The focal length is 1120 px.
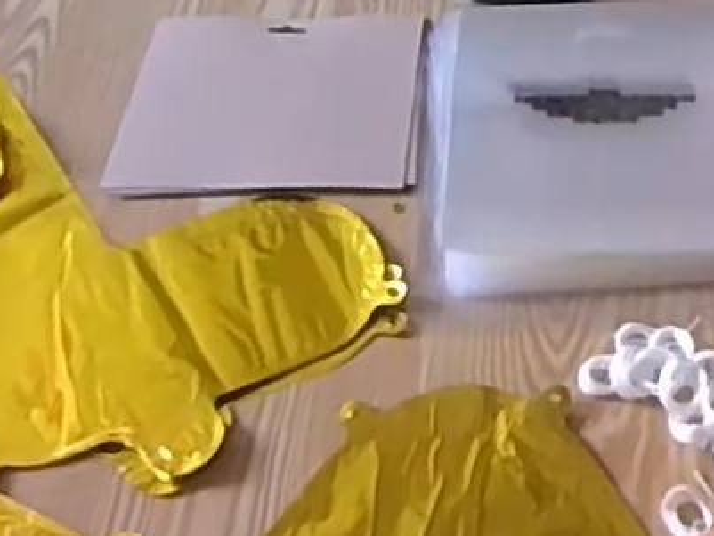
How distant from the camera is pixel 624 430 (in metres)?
0.59

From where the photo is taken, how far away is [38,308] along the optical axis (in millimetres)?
698

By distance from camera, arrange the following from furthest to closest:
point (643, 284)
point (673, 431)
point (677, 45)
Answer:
1. point (677, 45)
2. point (643, 284)
3. point (673, 431)

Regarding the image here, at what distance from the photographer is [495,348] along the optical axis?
636 mm

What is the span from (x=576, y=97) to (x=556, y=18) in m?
0.07

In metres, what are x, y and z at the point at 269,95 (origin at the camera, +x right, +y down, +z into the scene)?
(-0.062, -0.126, 0.826)

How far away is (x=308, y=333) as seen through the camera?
65.4cm

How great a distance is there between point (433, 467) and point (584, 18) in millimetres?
332

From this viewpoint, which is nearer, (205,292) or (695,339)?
(695,339)

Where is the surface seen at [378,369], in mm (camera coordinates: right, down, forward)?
(13, 56, 637)

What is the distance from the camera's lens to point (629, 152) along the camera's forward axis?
0.69m

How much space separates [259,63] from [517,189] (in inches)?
9.29

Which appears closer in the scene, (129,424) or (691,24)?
(129,424)

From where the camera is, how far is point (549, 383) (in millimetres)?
615

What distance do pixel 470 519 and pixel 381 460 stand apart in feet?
0.19

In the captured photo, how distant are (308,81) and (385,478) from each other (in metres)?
0.35

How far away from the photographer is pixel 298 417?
0.62m

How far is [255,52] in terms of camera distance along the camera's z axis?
2.684 ft

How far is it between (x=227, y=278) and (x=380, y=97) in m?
0.23

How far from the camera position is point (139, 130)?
0.80 metres

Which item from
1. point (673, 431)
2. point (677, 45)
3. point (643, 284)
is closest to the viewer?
point (673, 431)

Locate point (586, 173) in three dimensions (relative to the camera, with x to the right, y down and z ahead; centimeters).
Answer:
(14.4, -5.9, 69.0)

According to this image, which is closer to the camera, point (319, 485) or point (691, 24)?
point (319, 485)
